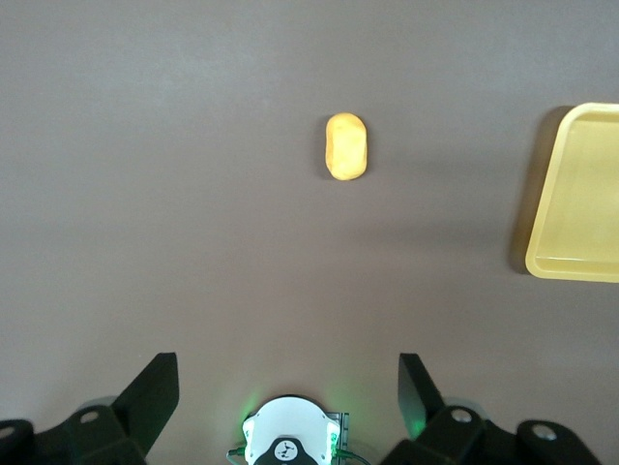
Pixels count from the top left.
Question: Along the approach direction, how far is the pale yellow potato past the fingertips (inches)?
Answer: 14.3

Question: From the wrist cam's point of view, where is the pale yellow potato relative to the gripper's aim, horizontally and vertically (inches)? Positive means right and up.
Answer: 2.2, 6.7

